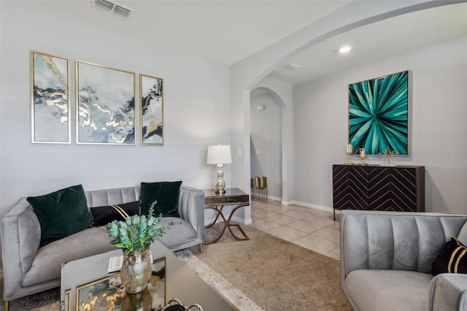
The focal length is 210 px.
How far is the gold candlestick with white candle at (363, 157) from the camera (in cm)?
372.9
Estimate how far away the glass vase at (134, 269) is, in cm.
117.9
